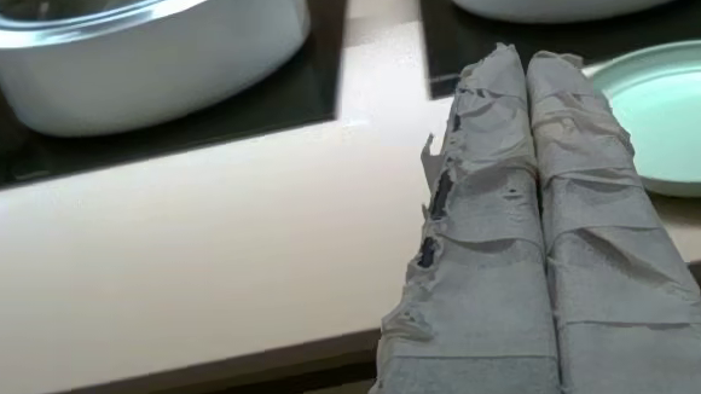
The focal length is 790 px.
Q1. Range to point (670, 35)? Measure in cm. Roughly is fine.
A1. 66 cm

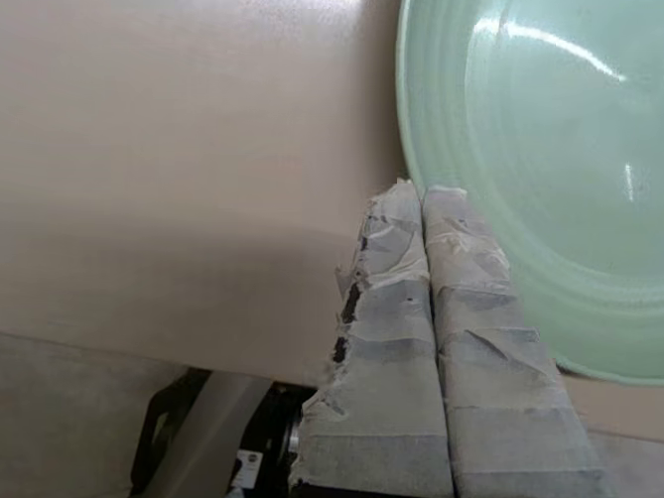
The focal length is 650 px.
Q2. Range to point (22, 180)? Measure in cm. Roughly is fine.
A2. 18 cm

